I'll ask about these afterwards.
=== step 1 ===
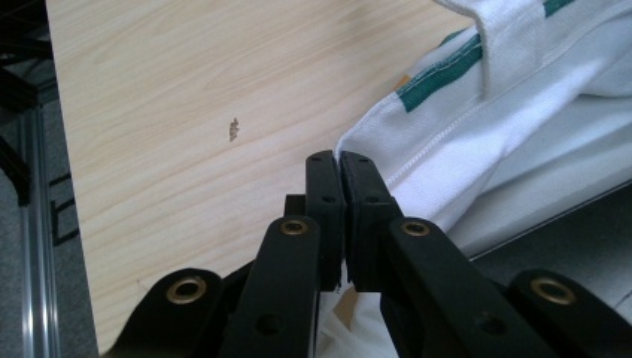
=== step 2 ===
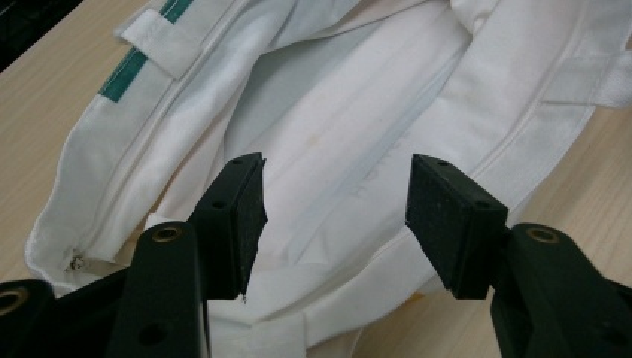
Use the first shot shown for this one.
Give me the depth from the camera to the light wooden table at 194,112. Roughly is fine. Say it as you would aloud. eight inches
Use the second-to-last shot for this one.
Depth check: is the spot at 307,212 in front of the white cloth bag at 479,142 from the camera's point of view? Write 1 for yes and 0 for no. 1
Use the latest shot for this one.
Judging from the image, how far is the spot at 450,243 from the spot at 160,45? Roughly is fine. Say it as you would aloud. seven inches
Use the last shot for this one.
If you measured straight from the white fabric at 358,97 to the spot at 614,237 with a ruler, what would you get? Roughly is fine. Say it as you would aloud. six inches
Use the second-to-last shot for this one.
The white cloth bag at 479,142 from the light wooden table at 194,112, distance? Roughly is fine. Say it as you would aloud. seven inches
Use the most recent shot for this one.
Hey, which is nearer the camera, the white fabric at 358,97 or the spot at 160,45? the spot at 160,45
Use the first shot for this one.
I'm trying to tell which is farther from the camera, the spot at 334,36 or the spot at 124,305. the spot at 334,36
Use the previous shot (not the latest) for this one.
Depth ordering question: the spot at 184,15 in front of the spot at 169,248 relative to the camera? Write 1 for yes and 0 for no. 0
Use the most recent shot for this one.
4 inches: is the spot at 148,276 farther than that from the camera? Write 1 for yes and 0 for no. 0
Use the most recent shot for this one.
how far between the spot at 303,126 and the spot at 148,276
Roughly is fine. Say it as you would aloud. seven inches
